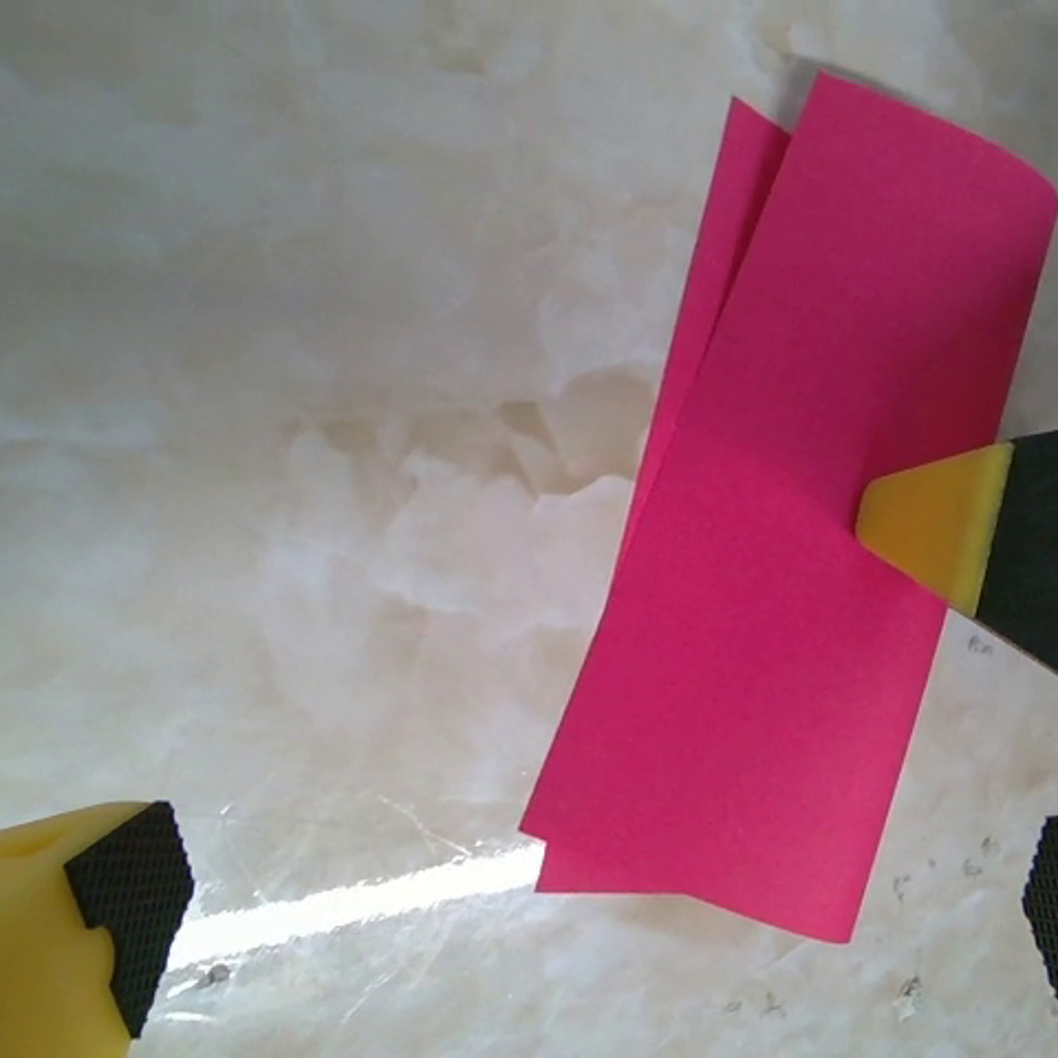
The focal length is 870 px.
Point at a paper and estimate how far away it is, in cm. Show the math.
Pixel: (730, 748)
Edge pixels: (681, 892), (942, 121)
Span in the image = √((942 - 681)² + (892 - 121)²) = 814 px
Physical span ≈ 20.1 cm
Depth = focal length × physical span / span in the image = 870 × 20.1 / 814 = 21.5 cm
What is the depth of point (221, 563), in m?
0.152
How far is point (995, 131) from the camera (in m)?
0.260
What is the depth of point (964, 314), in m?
0.218
